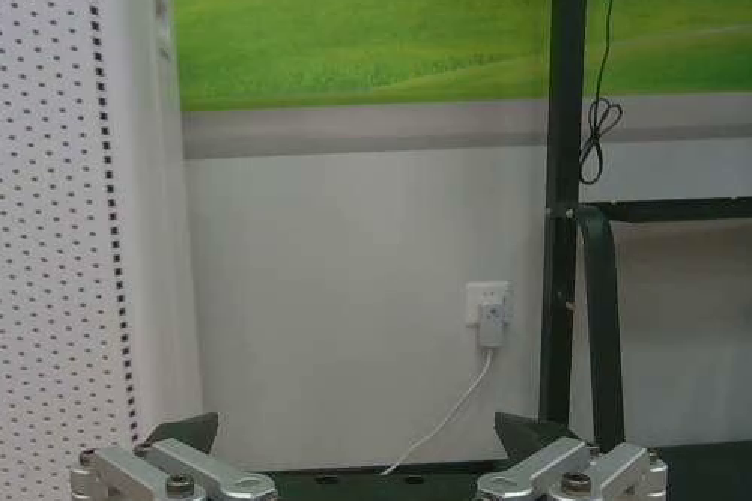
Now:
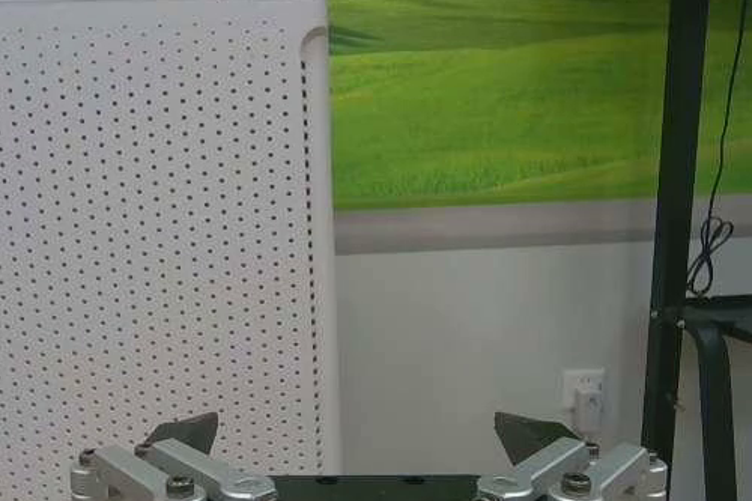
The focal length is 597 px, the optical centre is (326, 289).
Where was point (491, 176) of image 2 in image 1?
[382, 74]
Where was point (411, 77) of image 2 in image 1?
out of view
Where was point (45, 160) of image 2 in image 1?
out of view
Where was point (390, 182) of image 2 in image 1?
[276, 79]
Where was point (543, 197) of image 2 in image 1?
[438, 97]
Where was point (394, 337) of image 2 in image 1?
[286, 247]
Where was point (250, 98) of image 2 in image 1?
out of view
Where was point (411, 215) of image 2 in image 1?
[299, 115]
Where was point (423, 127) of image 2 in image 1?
[309, 20]
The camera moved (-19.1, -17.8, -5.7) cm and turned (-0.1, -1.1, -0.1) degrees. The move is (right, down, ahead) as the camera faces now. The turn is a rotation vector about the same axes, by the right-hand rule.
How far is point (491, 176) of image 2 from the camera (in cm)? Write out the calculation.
Match in image 1: (382, 74)
Lens distortion: small
Without the rotation = (382, 74) rotated by (0.1, 1.1, 0.1) degrees = (394, 72)
Parallax in y = 72 - 176 = -104 px
Pixels from centre = 72 - 289 = -217 px
Depth = (focal length × move down - pixels from centre × move ahead) / parallax = (597 × (-17.8) - (-217) × (-5.7)) / (-104) = (-10626.6 - 1236.9) / (-104) = -11863.5 / (-104) = 114.1 cm
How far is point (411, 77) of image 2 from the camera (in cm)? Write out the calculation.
Match in image 1: out of view, so can't triangulate
Estimated depth ≈ 109.4 cm
